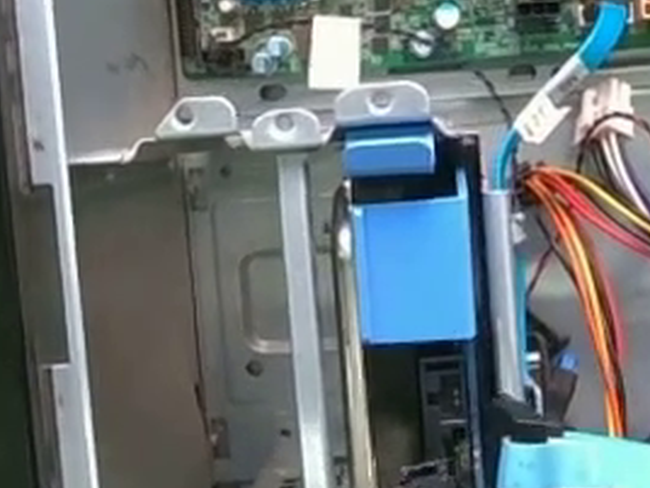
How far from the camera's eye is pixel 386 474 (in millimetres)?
195

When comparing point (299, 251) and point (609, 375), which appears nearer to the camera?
point (299, 251)

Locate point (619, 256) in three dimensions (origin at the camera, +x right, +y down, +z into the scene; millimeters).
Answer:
(104, 4, 332)

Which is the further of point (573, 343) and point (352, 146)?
point (573, 343)

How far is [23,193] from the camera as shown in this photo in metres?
0.179

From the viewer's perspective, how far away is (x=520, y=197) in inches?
12.66

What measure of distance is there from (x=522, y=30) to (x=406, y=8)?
0.132 feet

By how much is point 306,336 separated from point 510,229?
0.046m

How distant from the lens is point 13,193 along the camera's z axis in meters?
0.178

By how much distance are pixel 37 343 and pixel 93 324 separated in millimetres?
71

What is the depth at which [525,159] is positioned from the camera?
1.079ft

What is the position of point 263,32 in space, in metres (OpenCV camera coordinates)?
(-0.021, -0.072, 0.328)

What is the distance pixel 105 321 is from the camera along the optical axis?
0.262 m

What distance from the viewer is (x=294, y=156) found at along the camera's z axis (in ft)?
0.615

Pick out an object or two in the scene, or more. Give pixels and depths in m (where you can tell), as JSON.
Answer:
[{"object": "blue rail", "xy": [403, 241], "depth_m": 0.184}, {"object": "pale blue flat cable", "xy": [639, 477]}]

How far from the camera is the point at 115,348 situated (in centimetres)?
26.7

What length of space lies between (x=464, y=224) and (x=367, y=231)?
0.061 feet

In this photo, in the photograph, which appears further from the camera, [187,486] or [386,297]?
[187,486]
